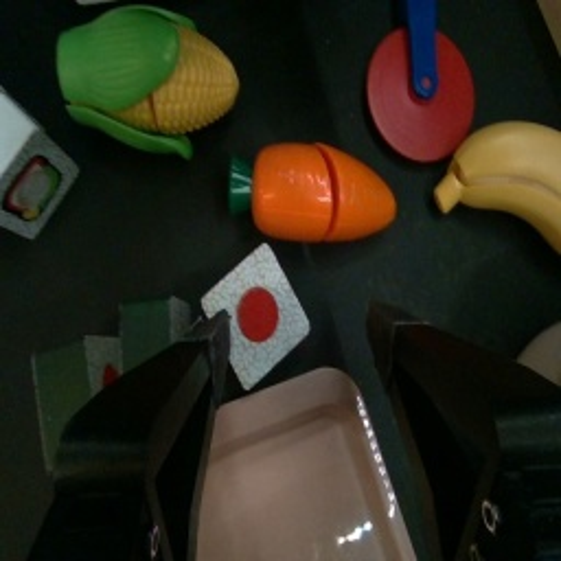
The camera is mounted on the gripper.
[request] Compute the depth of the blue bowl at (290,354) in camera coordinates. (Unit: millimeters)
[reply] I can't see the blue bowl here.
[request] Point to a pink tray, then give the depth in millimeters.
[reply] (305,487), 164 millimeters
